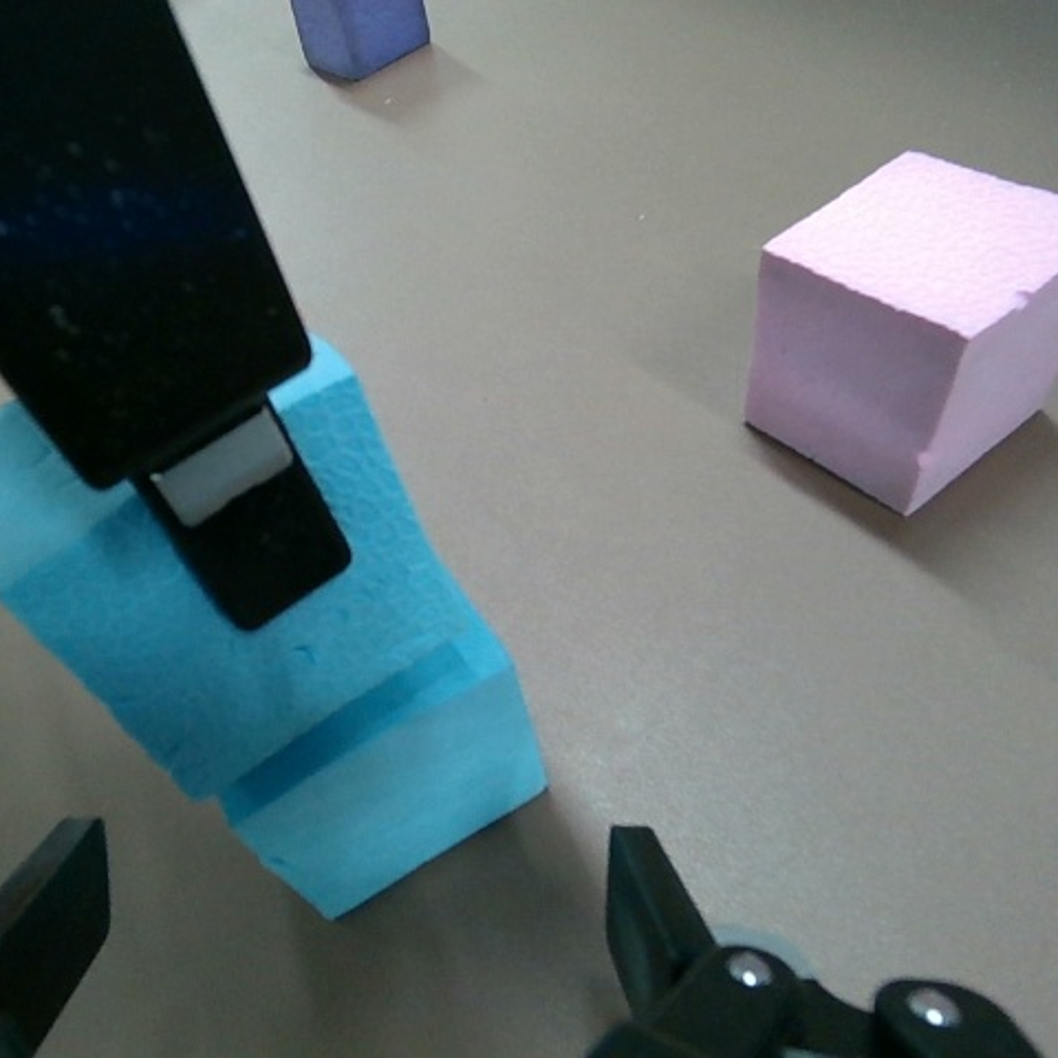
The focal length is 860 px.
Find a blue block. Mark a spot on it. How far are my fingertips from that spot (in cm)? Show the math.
Where the fingertips would meet: pixel (366, 842), depth ≈ 16.4 cm
Blue block: pixel (351, 38), depth ≈ 50.4 cm
Ahead = object depth - fingertip depth = 50.4 - 16.4 = 34.0 cm
Right of the fingertips ≈ -3.1 cm
Down from the fingertips ≈ -35.4 cm
Distance = √(ahead² + right² + down²) = √(34.0² + (-3.1)² + (-35.4)²) = 49.2 cm
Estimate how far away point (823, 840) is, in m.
0.195
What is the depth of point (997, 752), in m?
0.198
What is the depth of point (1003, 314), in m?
0.198
